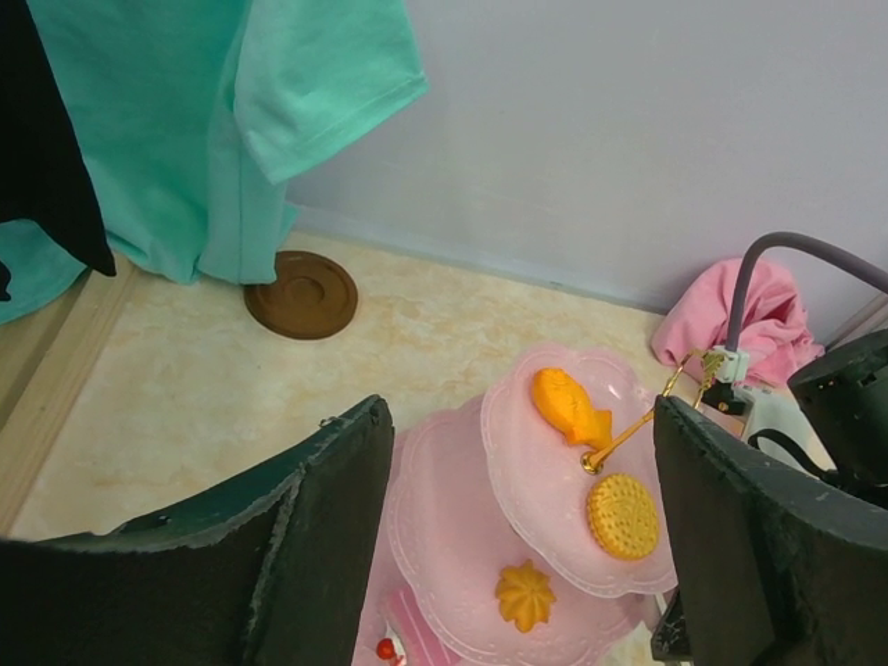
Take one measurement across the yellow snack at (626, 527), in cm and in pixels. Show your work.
True size ≈ 4.7 cm
Edge pixels: (609, 475), (637, 560)
Apparent size = √((637 − 609)² + (560 − 475)²) = 89 px
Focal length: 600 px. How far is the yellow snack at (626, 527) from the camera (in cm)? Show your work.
Distance from the camera = focal length × true size ÷ apparent size = 600 × 4.7 ÷ 89 = 31.7 cm
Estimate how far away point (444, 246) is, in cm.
74.1
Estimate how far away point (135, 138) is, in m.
0.464
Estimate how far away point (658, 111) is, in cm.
63.6
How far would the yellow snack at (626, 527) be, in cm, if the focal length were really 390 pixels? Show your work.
Distance from the camera = focal length × true size ÷ apparent size = 390 × 4.7 ÷ 89 = 20.6 cm
